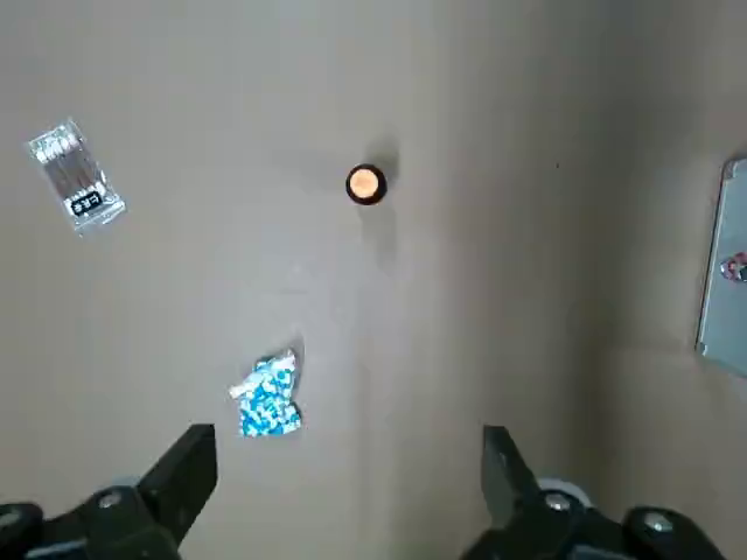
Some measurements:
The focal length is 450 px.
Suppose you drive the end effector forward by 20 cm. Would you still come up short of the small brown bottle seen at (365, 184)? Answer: Yes.
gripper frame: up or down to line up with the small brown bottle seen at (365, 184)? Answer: Up.
